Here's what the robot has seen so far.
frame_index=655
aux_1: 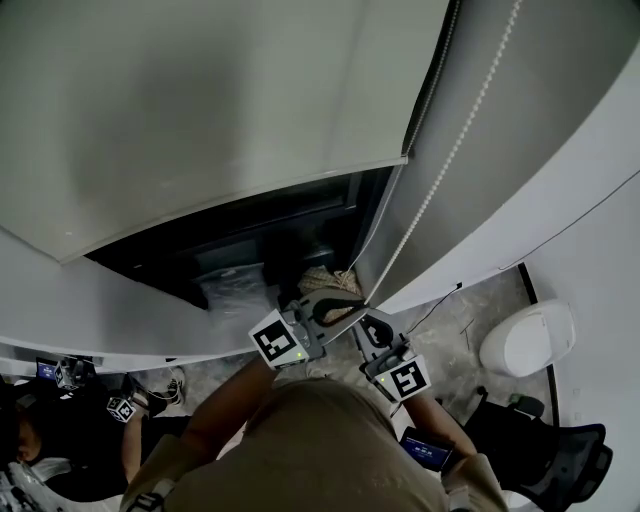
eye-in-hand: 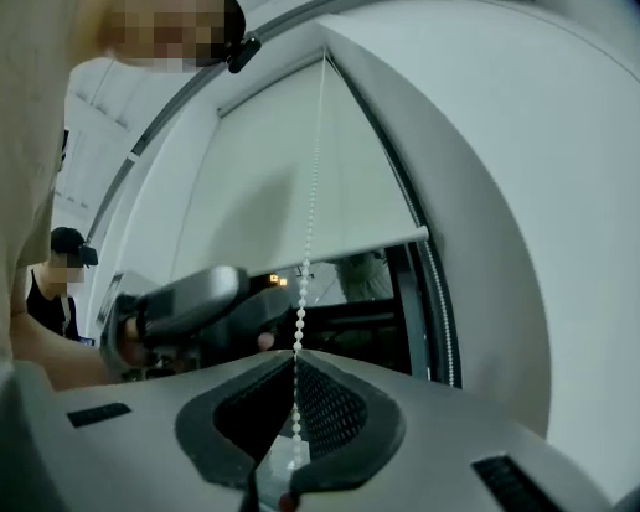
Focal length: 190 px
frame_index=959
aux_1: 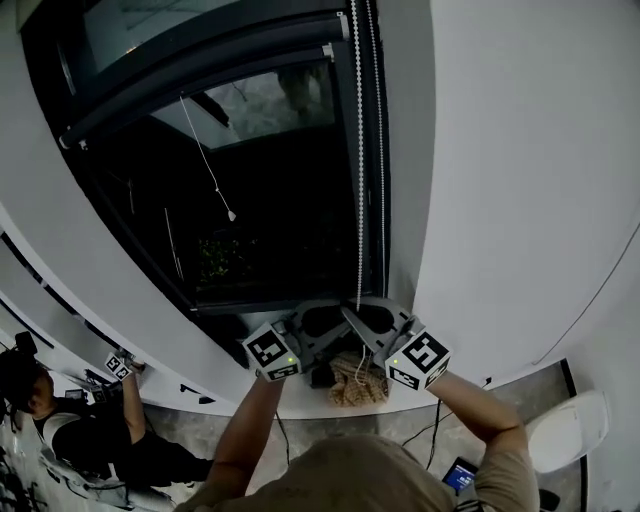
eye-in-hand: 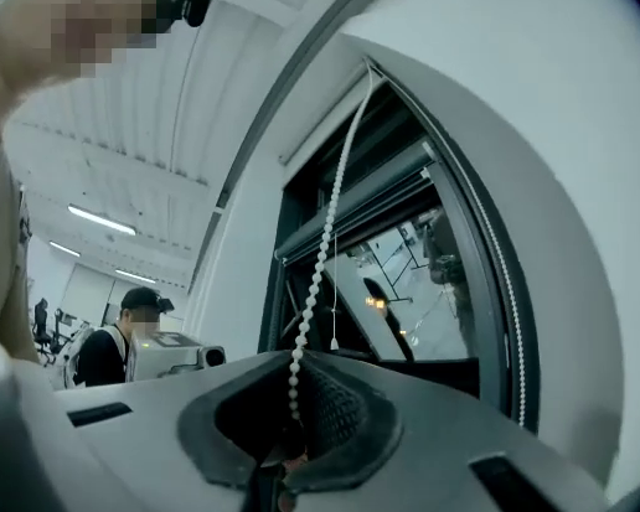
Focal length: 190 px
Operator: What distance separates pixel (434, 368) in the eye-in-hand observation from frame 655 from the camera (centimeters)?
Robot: roughly 29.2 cm
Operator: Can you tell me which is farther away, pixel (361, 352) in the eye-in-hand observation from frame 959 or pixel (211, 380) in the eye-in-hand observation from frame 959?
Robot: pixel (361, 352) in the eye-in-hand observation from frame 959
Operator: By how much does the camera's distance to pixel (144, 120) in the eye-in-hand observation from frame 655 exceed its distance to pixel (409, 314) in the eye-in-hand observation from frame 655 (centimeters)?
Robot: roughly 53.8 cm
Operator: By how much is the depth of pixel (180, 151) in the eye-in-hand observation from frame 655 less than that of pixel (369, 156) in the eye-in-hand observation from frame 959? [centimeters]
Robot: 34.6 cm
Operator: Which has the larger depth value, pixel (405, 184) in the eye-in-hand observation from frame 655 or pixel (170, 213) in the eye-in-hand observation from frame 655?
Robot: pixel (170, 213) in the eye-in-hand observation from frame 655
